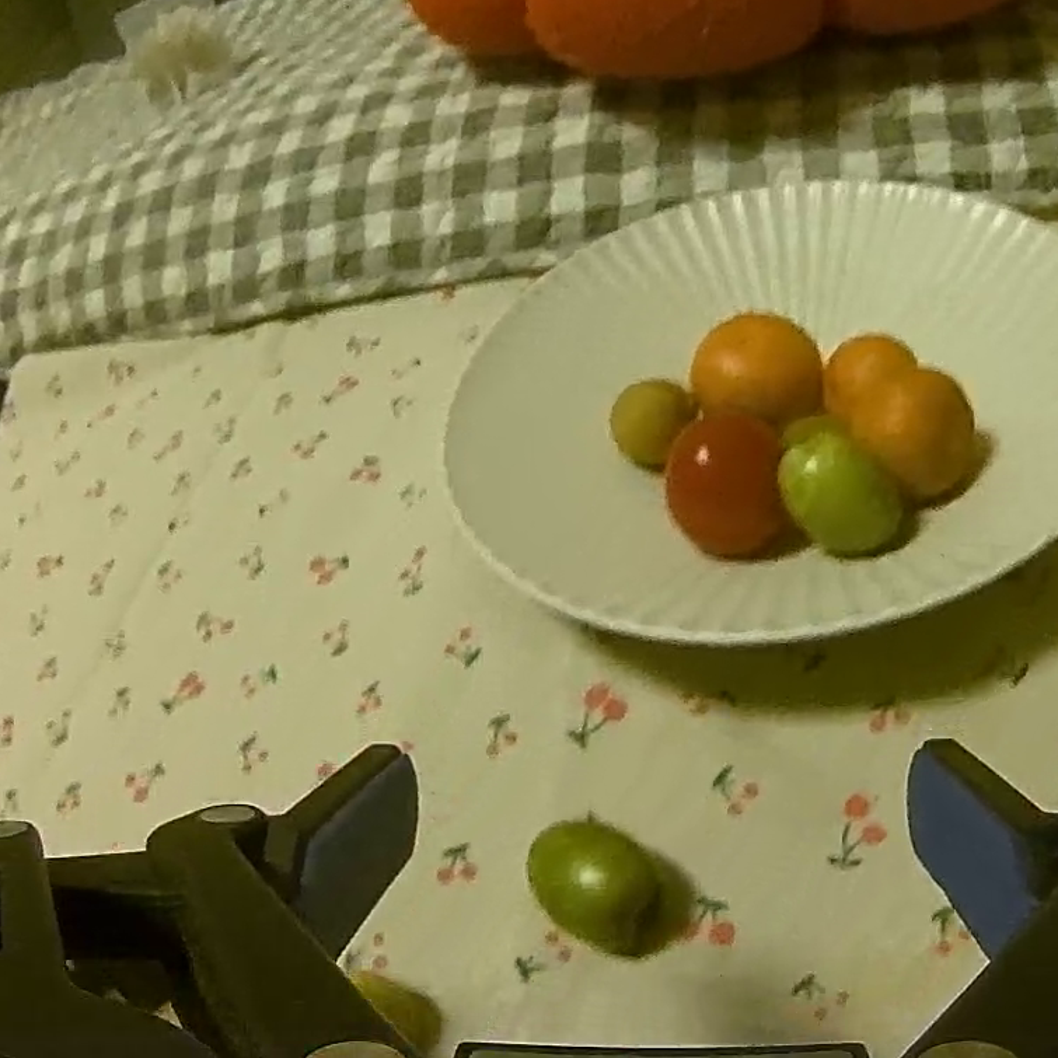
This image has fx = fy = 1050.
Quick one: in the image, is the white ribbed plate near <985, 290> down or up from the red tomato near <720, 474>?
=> up
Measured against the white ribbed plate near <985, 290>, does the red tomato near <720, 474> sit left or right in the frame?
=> left
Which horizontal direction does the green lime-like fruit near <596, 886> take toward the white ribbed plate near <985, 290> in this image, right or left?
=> right
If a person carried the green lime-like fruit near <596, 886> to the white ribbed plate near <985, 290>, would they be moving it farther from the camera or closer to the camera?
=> farther
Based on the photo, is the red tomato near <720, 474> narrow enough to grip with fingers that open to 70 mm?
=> yes
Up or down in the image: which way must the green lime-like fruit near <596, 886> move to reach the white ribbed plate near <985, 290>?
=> up
